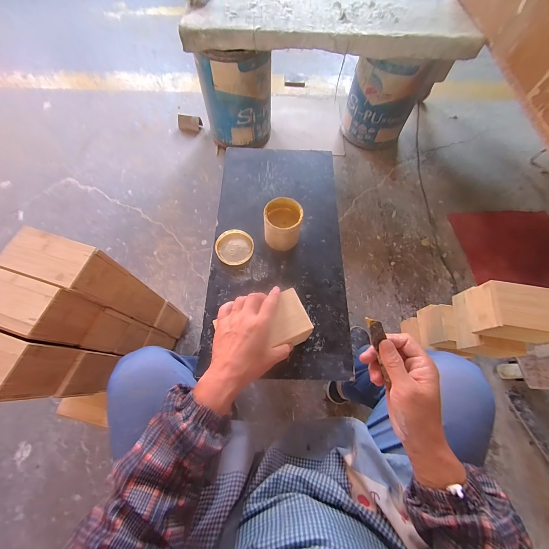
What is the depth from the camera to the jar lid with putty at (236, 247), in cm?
56.6
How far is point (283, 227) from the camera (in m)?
0.506
